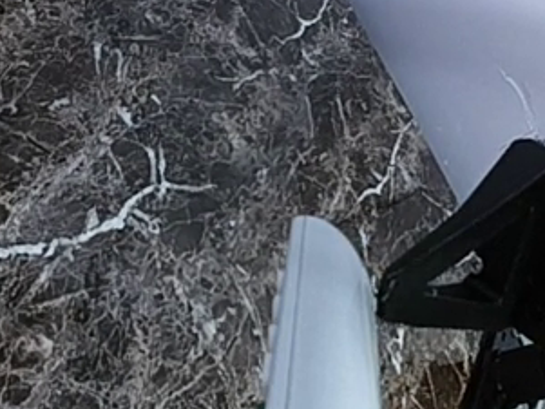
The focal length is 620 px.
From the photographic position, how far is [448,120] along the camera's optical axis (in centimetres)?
74.8

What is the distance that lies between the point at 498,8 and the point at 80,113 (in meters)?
0.519

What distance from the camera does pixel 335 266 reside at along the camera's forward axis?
0.140m

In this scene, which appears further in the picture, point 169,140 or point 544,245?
point 169,140

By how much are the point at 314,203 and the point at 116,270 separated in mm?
201

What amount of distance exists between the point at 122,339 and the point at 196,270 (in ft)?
0.238

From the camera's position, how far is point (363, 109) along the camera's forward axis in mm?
606

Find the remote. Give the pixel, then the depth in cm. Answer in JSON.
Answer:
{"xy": [328, 389], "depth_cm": 9.9}

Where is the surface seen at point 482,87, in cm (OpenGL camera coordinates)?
(25.2, 14.0, -70.9)

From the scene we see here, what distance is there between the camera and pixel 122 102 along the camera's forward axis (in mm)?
370

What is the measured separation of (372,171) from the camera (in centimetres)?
57.7

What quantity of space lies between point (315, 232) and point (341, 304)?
0.029 m

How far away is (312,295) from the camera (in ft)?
0.413

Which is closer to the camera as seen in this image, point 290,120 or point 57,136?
point 57,136

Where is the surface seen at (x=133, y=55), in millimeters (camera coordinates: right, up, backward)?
(-91, 96, -388)

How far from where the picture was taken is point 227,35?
474 millimetres

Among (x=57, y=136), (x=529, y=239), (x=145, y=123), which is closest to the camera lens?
(x=529, y=239)

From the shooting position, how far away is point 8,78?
0.311m
